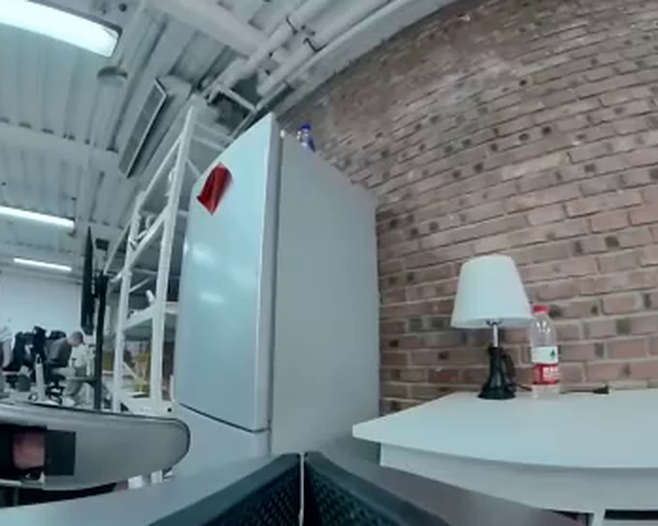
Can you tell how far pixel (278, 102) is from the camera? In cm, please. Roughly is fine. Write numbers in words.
One hundred ninety-one centimetres

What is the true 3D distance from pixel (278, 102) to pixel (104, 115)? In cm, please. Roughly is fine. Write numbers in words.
One hundred fifty-eight centimetres

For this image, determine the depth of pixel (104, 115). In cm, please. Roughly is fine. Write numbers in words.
One hundred ninety-nine centimetres

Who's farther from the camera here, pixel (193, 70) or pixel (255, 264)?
Pixel (193, 70)

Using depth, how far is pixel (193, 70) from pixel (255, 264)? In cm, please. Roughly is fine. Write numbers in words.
Two hundred four centimetres

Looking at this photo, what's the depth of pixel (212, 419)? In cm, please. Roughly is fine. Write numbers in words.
Sixty-two centimetres

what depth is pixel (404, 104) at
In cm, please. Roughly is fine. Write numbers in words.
One hundred twenty-four centimetres

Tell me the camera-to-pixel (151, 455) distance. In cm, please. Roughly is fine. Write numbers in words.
Ten centimetres

